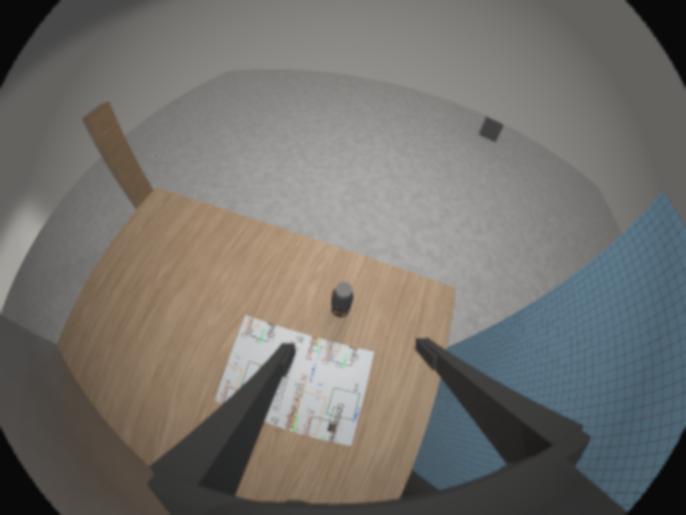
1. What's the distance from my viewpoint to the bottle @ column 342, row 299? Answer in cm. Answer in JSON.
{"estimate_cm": 44.0}
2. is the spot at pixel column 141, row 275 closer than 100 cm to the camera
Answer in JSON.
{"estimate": true}
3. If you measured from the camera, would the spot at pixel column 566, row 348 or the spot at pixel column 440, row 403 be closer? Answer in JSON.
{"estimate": "spot at pixel column 566, row 348"}
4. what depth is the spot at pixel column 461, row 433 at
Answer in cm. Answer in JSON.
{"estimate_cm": 55.2}
